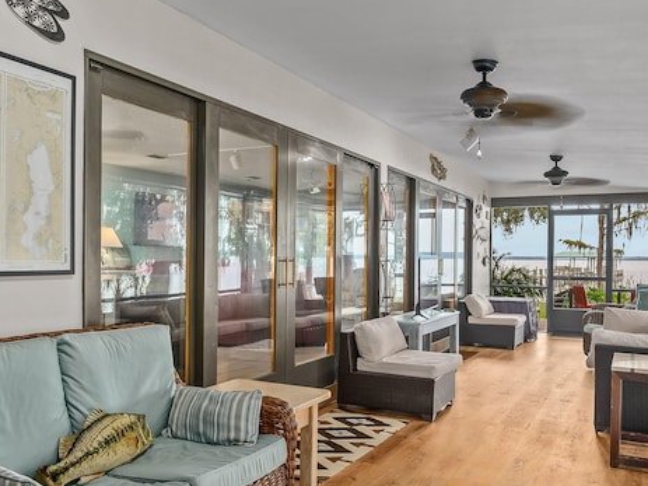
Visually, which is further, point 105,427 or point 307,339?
point 307,339

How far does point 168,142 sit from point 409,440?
255cm

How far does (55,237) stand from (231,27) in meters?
1.73

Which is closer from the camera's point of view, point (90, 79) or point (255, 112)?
point (90, 79)

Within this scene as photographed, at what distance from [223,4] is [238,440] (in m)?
2.34

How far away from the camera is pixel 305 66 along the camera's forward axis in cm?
452

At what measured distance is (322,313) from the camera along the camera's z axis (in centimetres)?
537

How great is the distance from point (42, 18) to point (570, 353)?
7500 mm

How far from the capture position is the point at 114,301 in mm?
3338

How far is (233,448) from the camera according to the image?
2605mm

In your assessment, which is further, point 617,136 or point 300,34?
point 617,136

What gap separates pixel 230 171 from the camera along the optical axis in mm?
4168

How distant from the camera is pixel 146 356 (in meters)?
2.87

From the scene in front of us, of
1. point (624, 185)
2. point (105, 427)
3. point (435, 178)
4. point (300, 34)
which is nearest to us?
point (105, 427)

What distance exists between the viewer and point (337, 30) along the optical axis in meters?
3.76

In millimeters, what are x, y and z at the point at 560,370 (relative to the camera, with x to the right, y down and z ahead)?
(2761, 1486, 6959)

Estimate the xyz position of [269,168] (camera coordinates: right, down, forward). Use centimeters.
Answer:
(-40, -55, 460)

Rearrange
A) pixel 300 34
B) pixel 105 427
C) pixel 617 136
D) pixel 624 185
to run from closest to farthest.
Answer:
pixel 105 427 < pixel 300 34 < pixel 617 136 < pixel 624 185

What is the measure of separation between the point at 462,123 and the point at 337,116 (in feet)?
4.87

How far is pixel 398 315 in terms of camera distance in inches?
256

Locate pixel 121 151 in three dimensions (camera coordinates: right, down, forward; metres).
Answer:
(-1.09, -0.49, 3.39)

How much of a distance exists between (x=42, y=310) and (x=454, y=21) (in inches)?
105

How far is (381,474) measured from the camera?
3.56m
